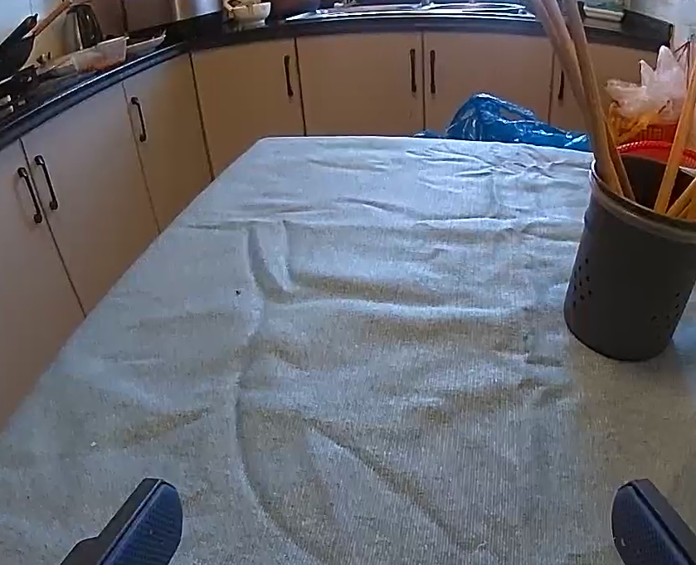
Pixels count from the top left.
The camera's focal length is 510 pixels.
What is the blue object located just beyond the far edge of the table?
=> It is a crumpled, shiny blue plastic bag.
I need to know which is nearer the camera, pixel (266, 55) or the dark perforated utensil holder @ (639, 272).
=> the dark perforated utensil holder @ (639, 272)
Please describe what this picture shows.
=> The picture shows a kitchen with a cloth-covered table in the foreground, a dark perforated holder containing wooden sticks on the right, light-coloured cabinets with a dark countertop behind, and two gripper tips at the bottom edge.
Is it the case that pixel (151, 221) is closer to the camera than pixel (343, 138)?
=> no
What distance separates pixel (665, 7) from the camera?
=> 44.1 inches
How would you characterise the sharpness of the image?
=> Somewhat soft and grainy
